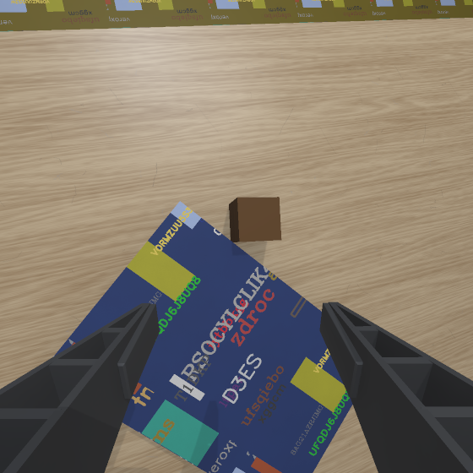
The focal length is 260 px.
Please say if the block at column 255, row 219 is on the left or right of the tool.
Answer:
right
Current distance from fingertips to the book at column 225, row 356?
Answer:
149 mm
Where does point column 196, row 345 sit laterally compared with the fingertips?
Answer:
left 35 mm
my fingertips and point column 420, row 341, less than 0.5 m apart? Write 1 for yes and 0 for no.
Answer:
1
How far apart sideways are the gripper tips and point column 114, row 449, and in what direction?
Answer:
left 106 mm
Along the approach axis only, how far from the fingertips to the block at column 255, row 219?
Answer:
130 mm
